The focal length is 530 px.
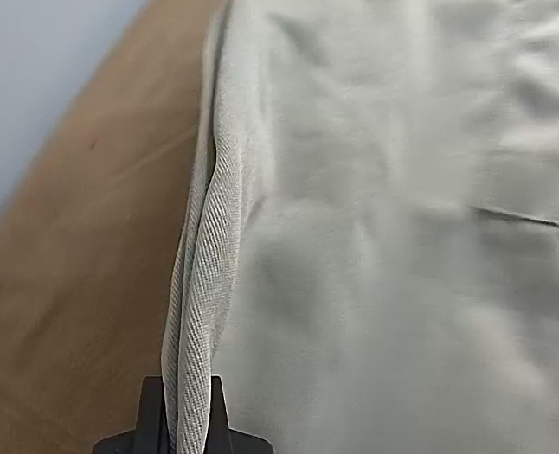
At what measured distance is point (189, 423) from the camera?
94 mm

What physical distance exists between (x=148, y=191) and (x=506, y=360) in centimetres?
17.6

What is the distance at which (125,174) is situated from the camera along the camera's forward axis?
0.26 metres

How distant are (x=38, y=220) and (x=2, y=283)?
3.9 cm

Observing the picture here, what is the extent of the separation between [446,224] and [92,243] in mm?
160

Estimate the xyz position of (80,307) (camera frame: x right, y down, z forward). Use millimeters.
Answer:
(-89, 36, 226)

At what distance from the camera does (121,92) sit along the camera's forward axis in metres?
0.31

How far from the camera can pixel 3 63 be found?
0.29 meters

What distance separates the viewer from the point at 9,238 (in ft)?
0.87

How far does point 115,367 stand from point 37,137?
0.19 metres

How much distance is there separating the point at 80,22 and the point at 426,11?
23.2 centimetres

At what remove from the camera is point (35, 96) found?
1.026 ft

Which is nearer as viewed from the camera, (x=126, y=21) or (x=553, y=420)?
(x=553, y=420)

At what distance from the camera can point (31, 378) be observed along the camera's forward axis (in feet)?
0.69

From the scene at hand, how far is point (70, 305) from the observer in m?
0.23

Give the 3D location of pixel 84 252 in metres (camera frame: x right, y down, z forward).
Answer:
(-0.092, 0.012, 0.243)

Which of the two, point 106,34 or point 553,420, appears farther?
point 106,34

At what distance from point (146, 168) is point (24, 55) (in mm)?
128

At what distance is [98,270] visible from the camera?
0.23 meters

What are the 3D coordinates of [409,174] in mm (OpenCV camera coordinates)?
(53, -21, 212)
